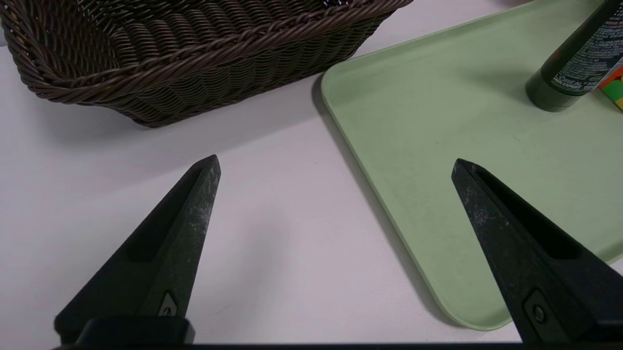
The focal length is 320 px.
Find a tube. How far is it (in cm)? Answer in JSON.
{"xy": [579, 58], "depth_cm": 26.5}
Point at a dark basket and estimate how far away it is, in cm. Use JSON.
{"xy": [194, 58], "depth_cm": 20.8}
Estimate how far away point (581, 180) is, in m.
0.287
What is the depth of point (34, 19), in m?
0.219
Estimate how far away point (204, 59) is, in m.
0.209
